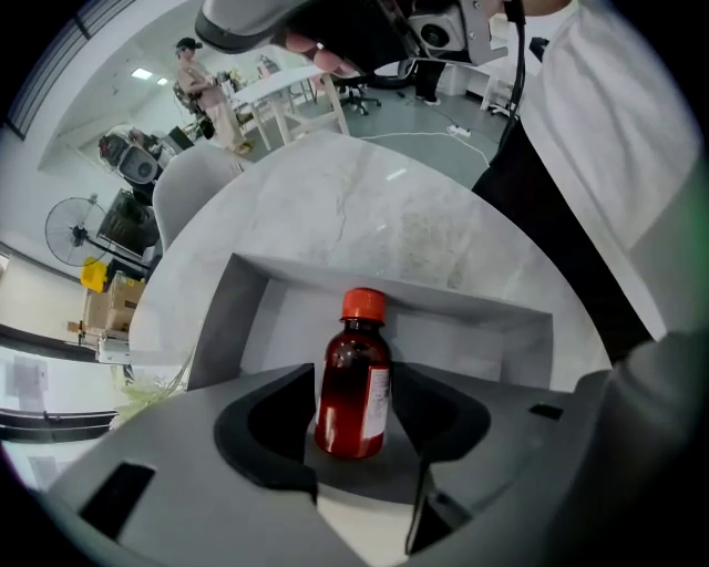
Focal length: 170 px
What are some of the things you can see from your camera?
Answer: A bottle, a tray, a table, a chair, a fan and people
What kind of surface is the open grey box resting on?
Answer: A pale, marble-patterned tabletop
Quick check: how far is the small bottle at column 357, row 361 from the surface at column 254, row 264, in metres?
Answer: 0.112
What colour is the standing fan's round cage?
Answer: Dark grey or black
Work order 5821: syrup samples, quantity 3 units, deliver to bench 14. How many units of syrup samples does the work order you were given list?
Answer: The work order lists 3 units of syrup samples.
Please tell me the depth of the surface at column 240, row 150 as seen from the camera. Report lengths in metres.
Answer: 1.723
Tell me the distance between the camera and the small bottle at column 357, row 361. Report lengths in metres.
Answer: 0.108
